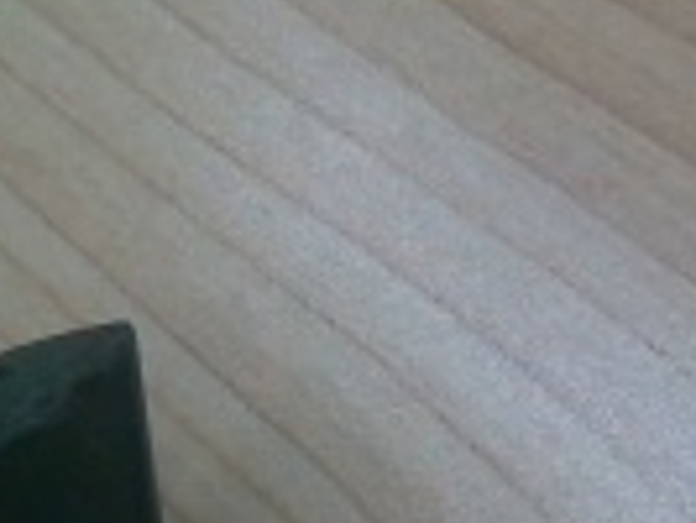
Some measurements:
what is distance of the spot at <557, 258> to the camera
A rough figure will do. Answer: About 11 cm.
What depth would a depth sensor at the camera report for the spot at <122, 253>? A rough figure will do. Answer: 12 cm or so.
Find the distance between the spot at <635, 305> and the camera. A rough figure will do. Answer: 10 cm.
